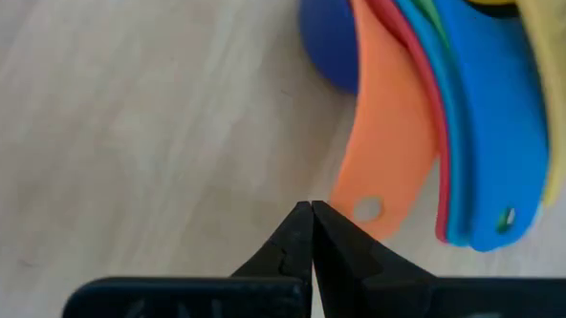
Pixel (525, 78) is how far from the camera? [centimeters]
9.7 centimeters.

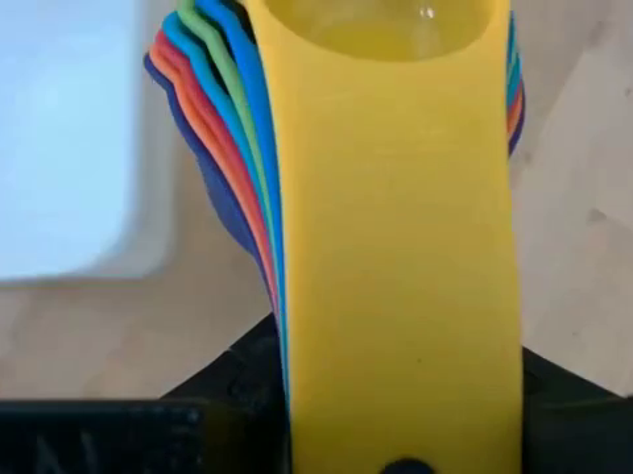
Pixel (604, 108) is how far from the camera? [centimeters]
26.6 centimeters.

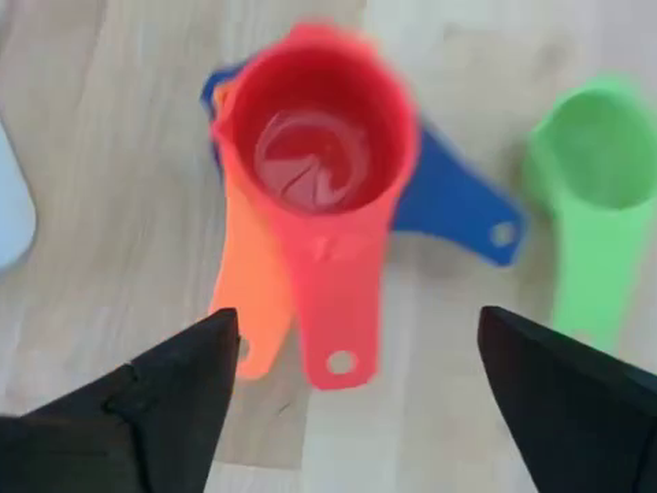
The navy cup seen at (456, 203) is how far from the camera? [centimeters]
19.3 centimeters.

